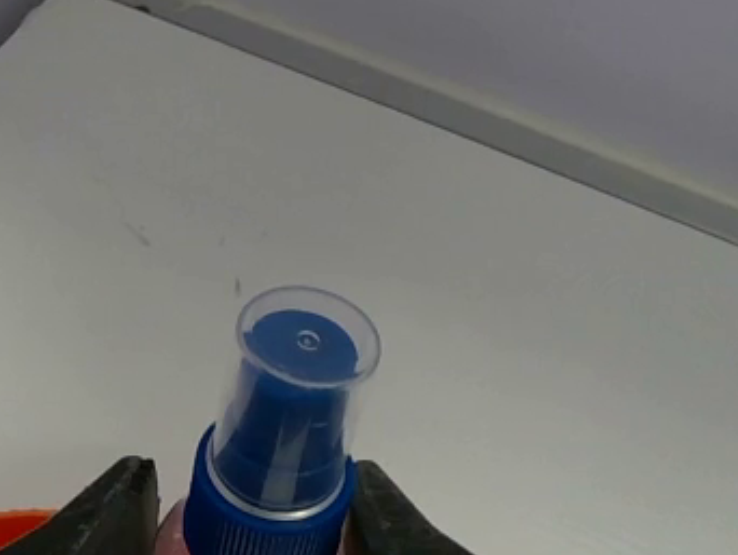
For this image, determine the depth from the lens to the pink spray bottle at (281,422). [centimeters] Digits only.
10.8
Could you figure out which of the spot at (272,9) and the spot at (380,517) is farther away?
spot at (272,9)
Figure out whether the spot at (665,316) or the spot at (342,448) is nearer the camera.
spot at (342,448)
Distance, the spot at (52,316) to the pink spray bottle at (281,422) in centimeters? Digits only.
27.4
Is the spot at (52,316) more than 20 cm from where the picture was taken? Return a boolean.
true
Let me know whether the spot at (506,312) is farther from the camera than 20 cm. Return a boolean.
true
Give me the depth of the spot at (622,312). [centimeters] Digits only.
39.2
